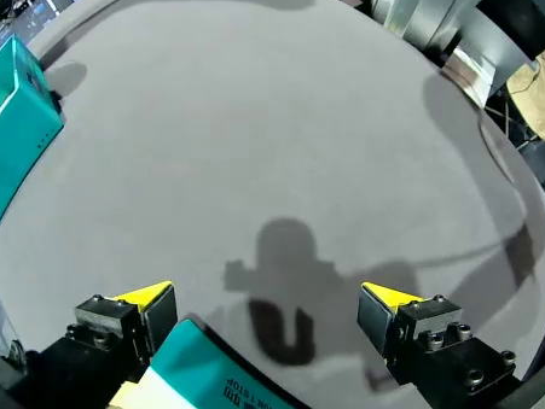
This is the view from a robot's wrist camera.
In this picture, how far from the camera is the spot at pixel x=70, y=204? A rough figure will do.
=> 0.31 m
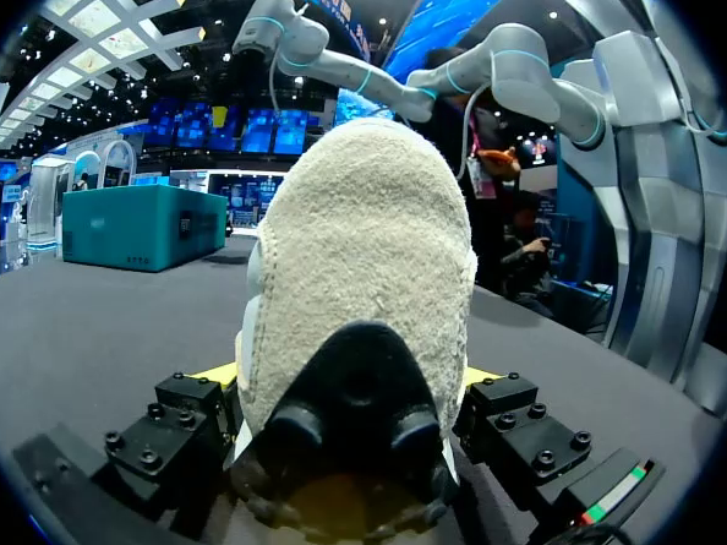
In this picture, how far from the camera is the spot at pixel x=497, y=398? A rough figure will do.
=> 0.07 m
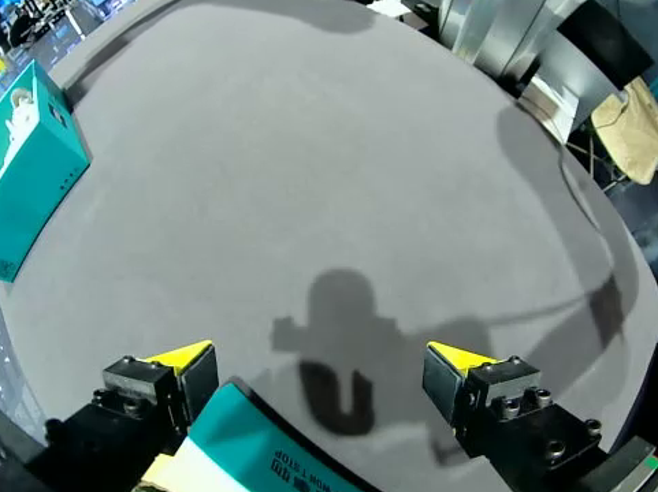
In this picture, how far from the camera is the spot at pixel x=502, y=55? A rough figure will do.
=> 0.56 m
